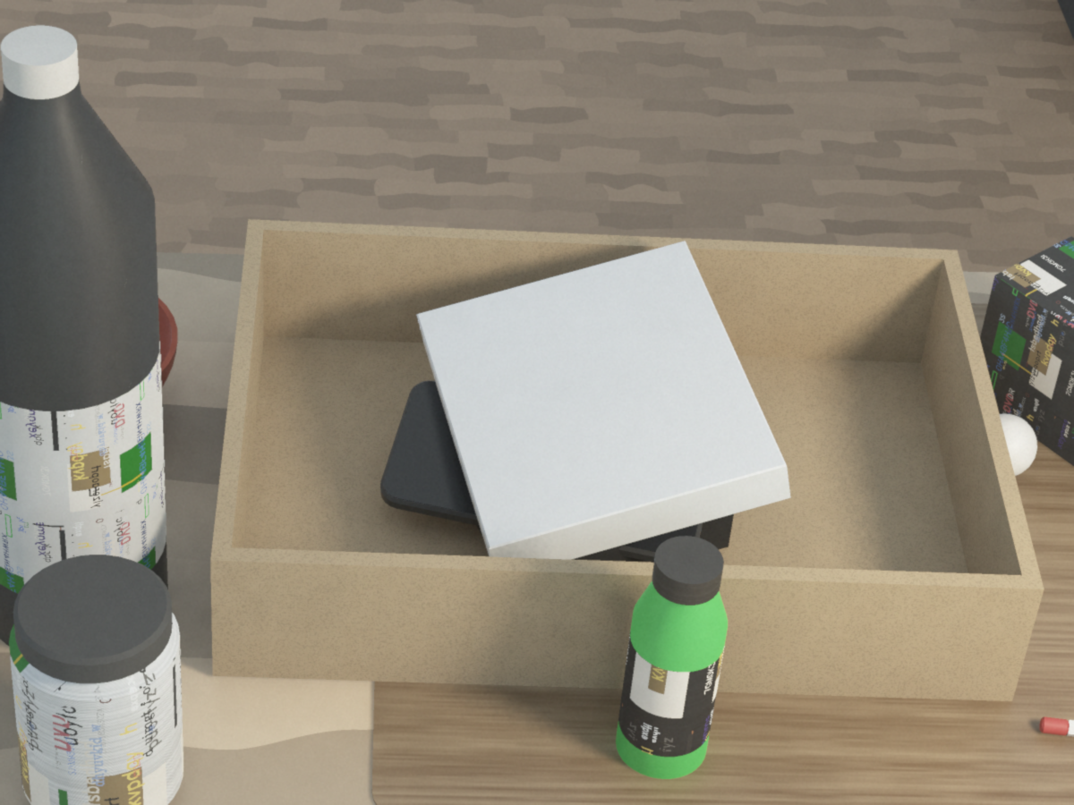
Query: What's the camera depth reading for the jar at (97, 684)? Answer in centimetres. Roughly is fine.
Result: approximately 103 cm
Query: What's the camera depth reading for the box at (600, 408)? Answer in centimetres. Roughly is fine.
Result: approximately 121 cm
Query: Guess how far the spot at pixel (370, 319) is from the lens. Answer in centimetres. Roughly is fine.
Result: approximately 135 cm
